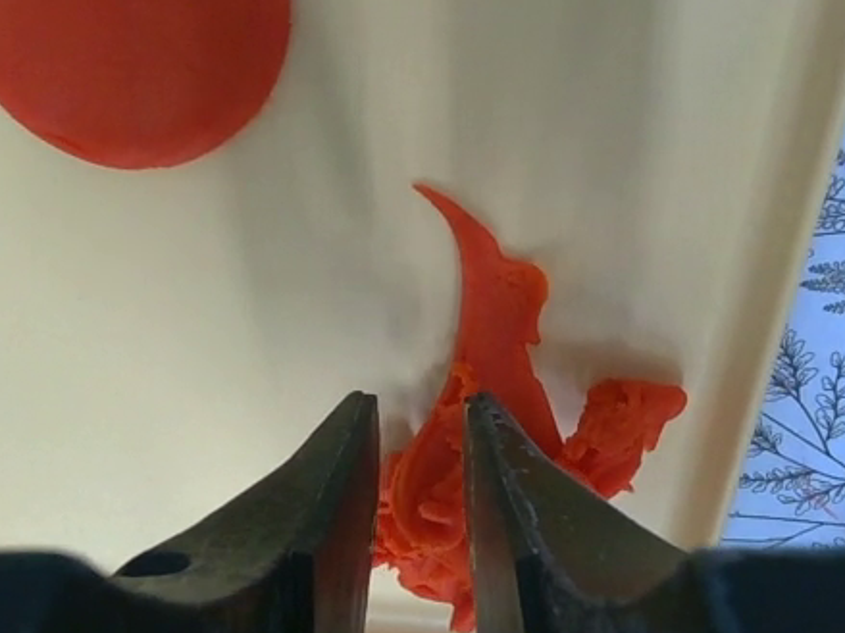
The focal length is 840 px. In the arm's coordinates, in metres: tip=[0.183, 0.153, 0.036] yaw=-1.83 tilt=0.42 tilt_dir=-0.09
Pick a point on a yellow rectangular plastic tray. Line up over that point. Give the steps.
Yellow rectangular plastic tray: pixel (39, 339)
Going straight down, the gripper lands at: (431, 333)
Offset right in the picture ≈ -0.087 m
Offset up in the picture ≈ -0.003 m
Picture right, in the arm's axes = (cos(yaw), sin(yaw)) = (cos(-1.83), sin(-1.83)) = (-0.256, -0.967)
Picture up, in the arm's axes = (-sin(yaw), cos(yaw)) = (0.967, -0.256)
Move = offset right · picture right + offset up · picture up = -0.087 · (-0.256, -0.967) + (-0.003) · (0.967, -0.256) = (0.019, 0.085) m
New position = tip + move = (0.183, 0.153) + (0.019, 0.085) = (0.202, 0.238) m
Distance to move = √(0.019² + 0.085²) = 0.087 m
Lined up already (within 0.02 m)? 0.087 ≥ 0.02, so no
